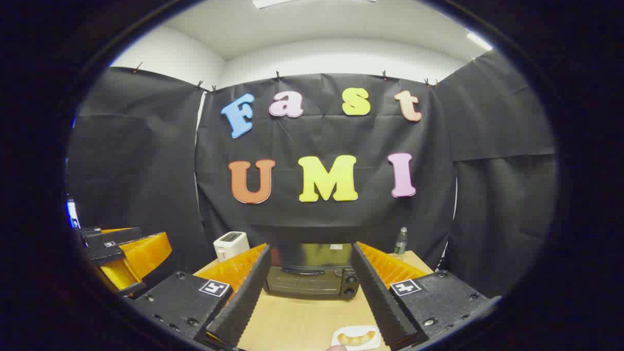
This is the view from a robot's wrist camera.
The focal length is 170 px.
[request] Range to the point at [356, 153]? (Unit: inches)
[reply] around 39.1 inches
[request] The point at [204, 108] further away than the point at [173, 223]?
[reply] yes
[request] Has the point at [286, 90] got more than 90 inches of space between it and the camera?
[reply] no
[request] Estimate the camera's range to the point at [192, 243]. (Unit: inches)
[reply] around 30.1 inches
